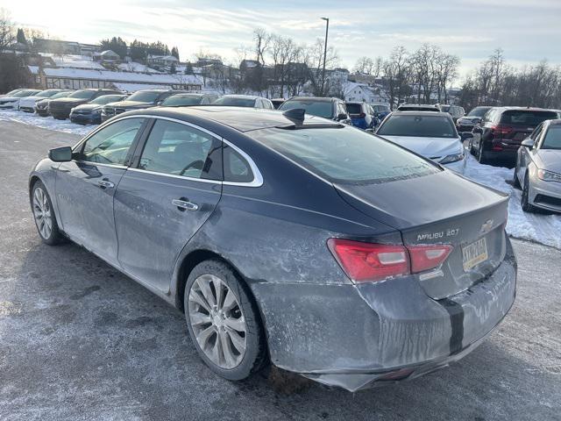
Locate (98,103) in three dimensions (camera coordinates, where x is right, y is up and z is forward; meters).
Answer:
(-9.20, 5.43, 22.45)

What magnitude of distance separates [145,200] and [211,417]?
5.02 feet

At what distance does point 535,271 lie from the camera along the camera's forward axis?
15.2 feet

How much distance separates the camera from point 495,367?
9.75 ft

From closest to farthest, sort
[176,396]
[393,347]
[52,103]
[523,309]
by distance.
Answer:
[393,347], [176,396], [523,309], [52,103]

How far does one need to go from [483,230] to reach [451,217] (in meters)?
0.33

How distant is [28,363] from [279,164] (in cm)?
206

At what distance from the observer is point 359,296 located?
2094mm

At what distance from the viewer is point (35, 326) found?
10.8 ft

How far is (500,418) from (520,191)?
7.26 m

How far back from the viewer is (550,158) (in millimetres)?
6953

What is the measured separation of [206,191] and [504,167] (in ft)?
35.1

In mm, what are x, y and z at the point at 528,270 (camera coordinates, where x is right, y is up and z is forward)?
(2592, -629, 4648)

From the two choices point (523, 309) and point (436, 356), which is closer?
point (436, 356)

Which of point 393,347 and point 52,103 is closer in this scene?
point 393,347

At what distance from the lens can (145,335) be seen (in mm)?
3234

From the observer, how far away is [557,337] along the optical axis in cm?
335

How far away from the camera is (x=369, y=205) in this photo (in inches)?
90.2

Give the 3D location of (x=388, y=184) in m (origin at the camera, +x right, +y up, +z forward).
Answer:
(0.65, 0.15, 2.65)

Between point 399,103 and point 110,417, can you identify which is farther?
point 399,103

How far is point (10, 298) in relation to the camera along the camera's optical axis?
3.69 m

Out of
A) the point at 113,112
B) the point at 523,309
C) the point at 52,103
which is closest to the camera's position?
the point at 523,309

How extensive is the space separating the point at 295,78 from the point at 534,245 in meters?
68.5
